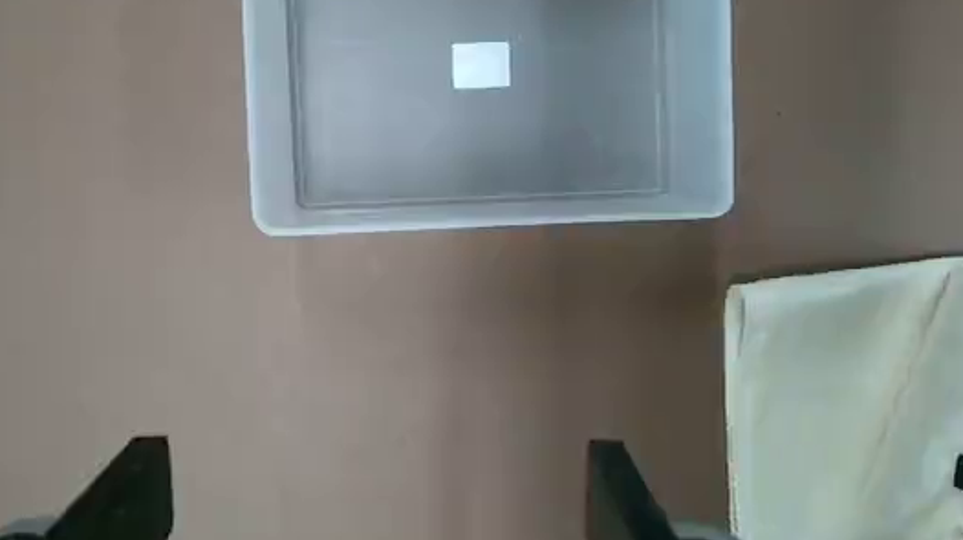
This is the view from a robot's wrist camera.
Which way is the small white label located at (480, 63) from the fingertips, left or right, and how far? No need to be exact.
5 cm to the right.
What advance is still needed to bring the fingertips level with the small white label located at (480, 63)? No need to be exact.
43 cm.
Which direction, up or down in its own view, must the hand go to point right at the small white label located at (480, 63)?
Up.
